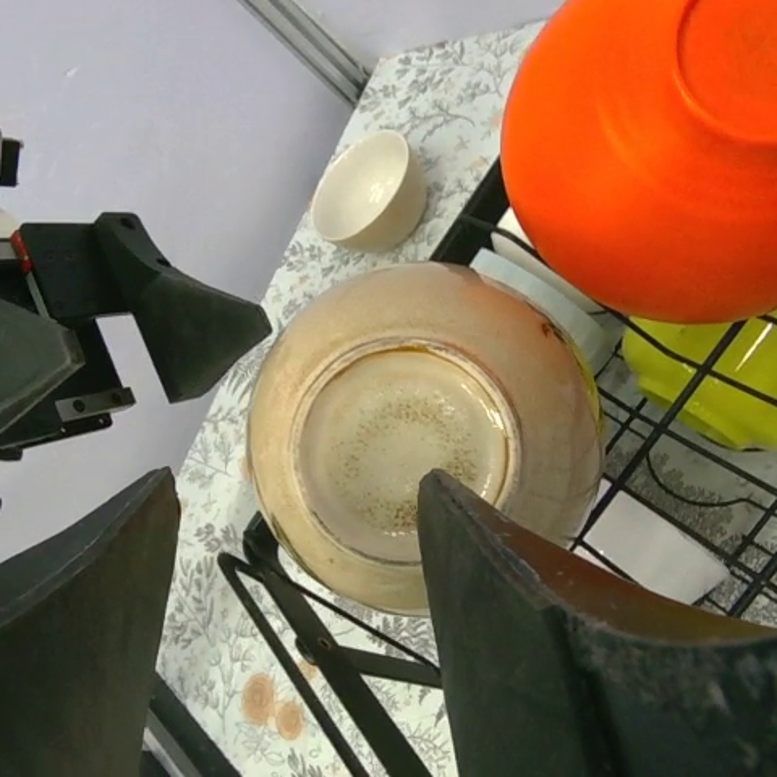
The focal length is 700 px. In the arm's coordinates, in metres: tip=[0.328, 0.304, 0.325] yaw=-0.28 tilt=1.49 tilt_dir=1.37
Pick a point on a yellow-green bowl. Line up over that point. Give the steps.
Yellow-green bowl: pixel (772, 360)
Where the gripper would land: (758, 687)
Offset right in the picture ≈ 0.070 m
Offset up in the picture ≈ 0.112 m
Picture right, in the arm's axes = (cos(yaw), sin(yaw)) = (cos(-0.28), sin(-0.28)) = (0.961, -0.276)
Picture up, in the arm's axes = (-sin(yaw), cos(yaw)) = (0.276, 0.961)
Move = offset right × picture right + offset up × picture up = 0.070 × (0.961, -0.276) + 0.112 × (0.276, 0.961) = (0.098, 0.088) m
New position = tip + move = (0.328, 0.304) + (0.098, 0.088) = (0.426, 0.392) m
Length of the move = √(0.098² + 0.088²) = 0.132 m
Already lined up (within 0.02 m)? 0.132 ≥ 0.02, so no
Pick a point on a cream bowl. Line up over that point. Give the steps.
Cream bowl: pixel (424, 428)
Where the gripper would land: (758, 687)
Offset right in the picture ≈ 0.010 m, after correcting for the viewing angle (in raw pixels, the point is left of the landing spot)
Offset up in the picture ≈ 0.025 m
Picture right, in the arm's axes = (cos(yaw), sin(yaw)) = (cos(-0.28), sin(-0.28)) = (0.961, -0.276)
Picture up, in the arm's axes = (-sin(yaw), cos(yaw)) = (0.276, 0.961)
Move = offset right × picture right + offset up × picture up = 0.010 × (0.961, -0.276) + 0.025 × (0.276, 0.961) = (0.017, 0.021) m
New position = tip + move = (0.328, 0.304) + (0.017, 0.021) = (0.345, 0.325) m
Length of the move = √(0.017² + 0.021²) = 0.027 m
Already lined up (within 0.02 m)? 0.027 ≥ 0.02, so no
